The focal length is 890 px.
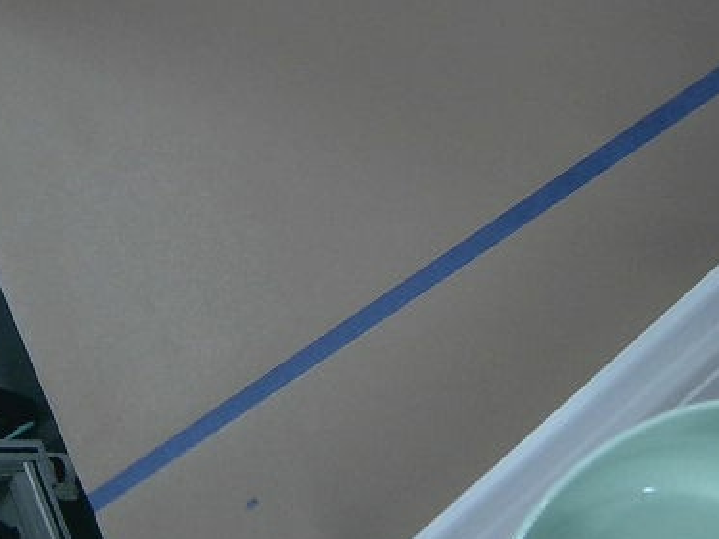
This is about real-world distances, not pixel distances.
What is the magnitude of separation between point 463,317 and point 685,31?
15.1 cm

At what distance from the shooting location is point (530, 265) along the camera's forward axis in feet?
1.207

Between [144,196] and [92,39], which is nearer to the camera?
[144,196]

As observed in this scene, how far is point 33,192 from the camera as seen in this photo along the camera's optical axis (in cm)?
47.6

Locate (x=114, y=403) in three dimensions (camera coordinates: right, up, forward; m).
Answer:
(-0.116, -0.063, 0.428)

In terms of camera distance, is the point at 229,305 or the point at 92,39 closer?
the point at 229,305

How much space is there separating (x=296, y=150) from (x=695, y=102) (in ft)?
0.587

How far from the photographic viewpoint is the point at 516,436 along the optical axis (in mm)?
354

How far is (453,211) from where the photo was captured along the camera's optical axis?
0.386m

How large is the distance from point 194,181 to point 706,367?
9.87 inches

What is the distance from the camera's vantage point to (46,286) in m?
0.459

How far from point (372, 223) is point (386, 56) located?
0.265 feet

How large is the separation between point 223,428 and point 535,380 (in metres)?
0.143

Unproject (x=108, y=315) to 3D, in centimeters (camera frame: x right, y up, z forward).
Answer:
(-12.2, -2.2, 44.1)

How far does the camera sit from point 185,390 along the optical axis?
0.416 m

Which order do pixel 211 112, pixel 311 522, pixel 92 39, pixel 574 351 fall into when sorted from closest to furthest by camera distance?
pixel 574 351
pixel 311 522
pixel 211 112
pixel 92 39

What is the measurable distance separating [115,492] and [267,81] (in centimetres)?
20.6

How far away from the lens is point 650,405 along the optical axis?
1.109ft

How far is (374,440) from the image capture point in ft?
1.236

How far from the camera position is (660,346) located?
331 millimetres

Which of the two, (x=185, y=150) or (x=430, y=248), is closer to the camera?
(x=430, y=248)

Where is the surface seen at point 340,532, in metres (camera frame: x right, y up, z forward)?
(-0.008, -0.109, 0.373)

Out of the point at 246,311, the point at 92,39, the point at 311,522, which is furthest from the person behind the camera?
the point at 92,39
